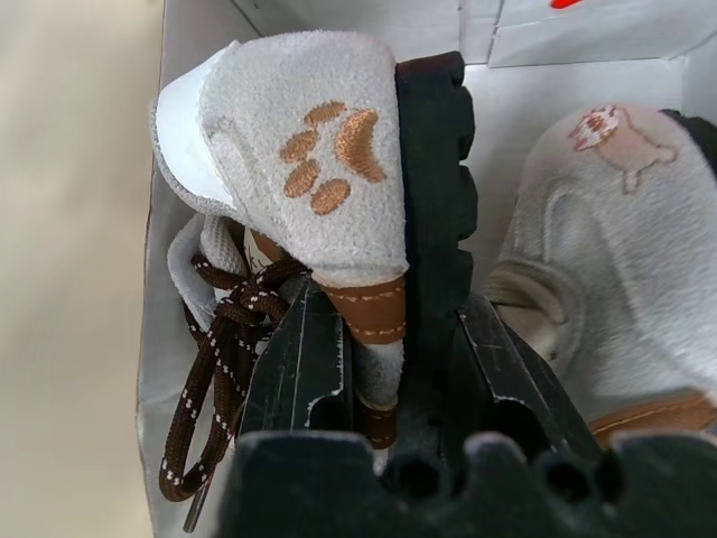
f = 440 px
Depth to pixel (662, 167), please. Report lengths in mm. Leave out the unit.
95

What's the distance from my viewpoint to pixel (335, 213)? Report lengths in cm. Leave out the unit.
6.4

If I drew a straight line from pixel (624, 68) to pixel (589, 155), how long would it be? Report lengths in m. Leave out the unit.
0.081

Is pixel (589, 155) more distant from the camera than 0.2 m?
no

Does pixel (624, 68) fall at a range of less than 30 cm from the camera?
yes

